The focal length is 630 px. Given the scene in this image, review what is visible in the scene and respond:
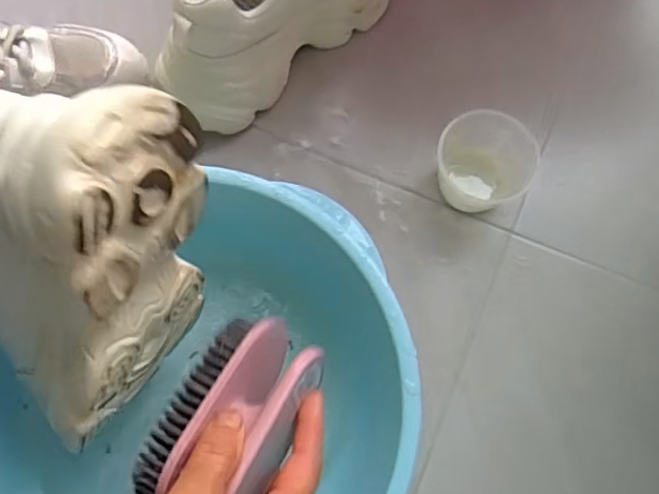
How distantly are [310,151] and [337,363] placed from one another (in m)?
0.196

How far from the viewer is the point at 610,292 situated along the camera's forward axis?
50.1 centimetres

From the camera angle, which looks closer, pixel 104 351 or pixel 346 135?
pixel 104 351

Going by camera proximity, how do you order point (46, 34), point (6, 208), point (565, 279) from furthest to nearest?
1. point (565, 279)
2. point (46, 34)
3. point (6, 208)

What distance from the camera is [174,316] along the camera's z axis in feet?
1.237

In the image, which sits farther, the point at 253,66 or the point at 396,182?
the point at 396,182

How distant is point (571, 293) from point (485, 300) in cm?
6.8

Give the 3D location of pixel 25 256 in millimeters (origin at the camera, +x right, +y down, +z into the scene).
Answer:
(-143, 5, 292)

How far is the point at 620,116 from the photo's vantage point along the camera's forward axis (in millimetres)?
600

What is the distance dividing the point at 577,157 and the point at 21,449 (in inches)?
20.67

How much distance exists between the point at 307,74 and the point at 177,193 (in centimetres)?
28.0

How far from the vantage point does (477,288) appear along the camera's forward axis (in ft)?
1.673

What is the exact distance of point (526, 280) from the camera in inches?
20.06

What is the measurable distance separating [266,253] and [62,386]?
16.2 cm

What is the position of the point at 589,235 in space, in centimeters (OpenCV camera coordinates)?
(23.4, -1.0, 57.0)

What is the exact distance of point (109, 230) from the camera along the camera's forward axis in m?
0.267

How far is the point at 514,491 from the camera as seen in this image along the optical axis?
0.465m

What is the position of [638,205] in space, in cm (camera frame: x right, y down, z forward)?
(28.3, -3.8, 58.2)

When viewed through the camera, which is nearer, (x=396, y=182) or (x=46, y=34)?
(x=46, y=34)

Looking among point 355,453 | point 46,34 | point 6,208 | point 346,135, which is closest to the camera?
point 6,208

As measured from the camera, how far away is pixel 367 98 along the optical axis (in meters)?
0.567

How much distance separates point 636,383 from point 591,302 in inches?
2.69

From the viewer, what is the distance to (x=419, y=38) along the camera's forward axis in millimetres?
577
